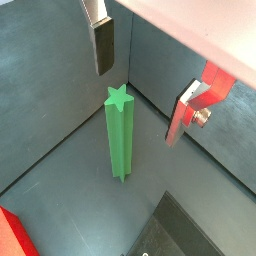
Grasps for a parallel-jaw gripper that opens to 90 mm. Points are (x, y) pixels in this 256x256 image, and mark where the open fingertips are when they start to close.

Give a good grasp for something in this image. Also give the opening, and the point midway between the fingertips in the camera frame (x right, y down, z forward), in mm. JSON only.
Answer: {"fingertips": [[99, 119], [141, 117]], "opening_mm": 56, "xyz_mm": [-6, -10, 208]}

